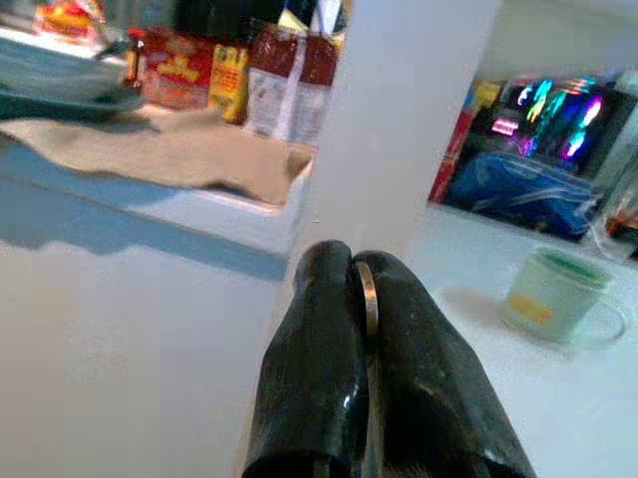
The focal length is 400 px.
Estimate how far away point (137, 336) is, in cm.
41.9
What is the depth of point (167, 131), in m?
0.457
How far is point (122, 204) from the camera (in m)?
0.345
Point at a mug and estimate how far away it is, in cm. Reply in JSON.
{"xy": [556, 288], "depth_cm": 40.9}
